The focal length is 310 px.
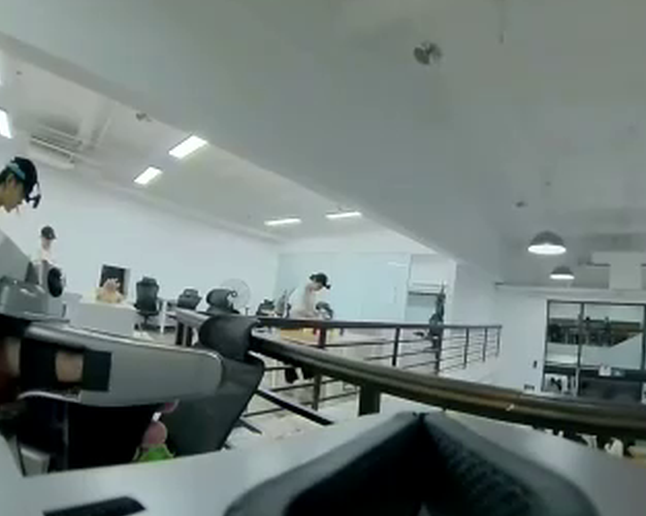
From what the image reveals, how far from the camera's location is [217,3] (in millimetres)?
1884

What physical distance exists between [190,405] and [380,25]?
2944 mm

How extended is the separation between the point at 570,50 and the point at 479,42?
0.81 m

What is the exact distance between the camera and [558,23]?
1.63m

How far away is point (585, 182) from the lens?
3.24m

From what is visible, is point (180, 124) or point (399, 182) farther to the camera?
point (399, 182)

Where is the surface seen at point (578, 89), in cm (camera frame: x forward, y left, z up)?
(208.4, -232.9, 169.2)

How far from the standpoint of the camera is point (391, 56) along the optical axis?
259.9 cm

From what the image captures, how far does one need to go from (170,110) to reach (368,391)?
2.13 metres

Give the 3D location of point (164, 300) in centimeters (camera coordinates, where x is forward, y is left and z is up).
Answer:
(650.6, 331.3, -84.5)

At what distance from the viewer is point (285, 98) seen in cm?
243.2

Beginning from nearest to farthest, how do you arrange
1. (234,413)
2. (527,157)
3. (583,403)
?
1. (583,403)
2. (234,413)
3. (527,157)

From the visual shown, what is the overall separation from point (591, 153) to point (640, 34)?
5.782ft

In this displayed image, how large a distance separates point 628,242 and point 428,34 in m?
5.57

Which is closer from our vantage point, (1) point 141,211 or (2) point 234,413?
(2) point 234,413

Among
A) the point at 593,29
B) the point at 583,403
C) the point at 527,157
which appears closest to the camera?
the point at 583,403

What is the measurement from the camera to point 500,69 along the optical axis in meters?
2.29

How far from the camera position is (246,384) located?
3.721 feet

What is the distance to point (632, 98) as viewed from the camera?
5.978ft

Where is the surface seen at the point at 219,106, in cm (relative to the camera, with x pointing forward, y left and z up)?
(218.6, 78.3, 106.7)

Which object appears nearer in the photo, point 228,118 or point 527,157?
point 228,118

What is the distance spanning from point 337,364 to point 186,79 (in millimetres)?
2085

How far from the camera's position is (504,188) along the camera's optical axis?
4.05 meters
